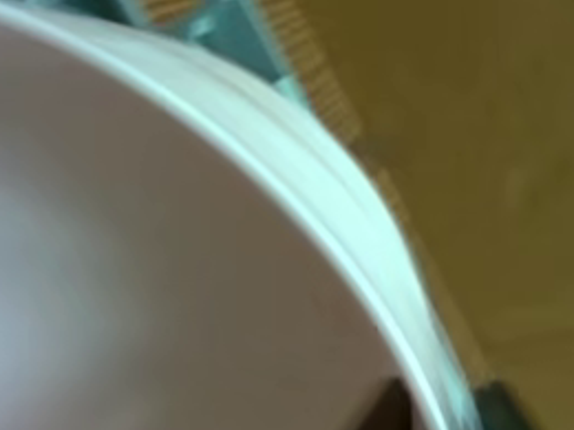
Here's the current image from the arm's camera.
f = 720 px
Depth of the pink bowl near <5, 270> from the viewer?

14.1cm.

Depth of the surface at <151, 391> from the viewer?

14.4cm.

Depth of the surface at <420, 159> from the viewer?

42.9cm.

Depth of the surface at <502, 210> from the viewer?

41.7cm.

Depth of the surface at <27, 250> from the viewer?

14.0cm.

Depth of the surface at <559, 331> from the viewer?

43.7cm.

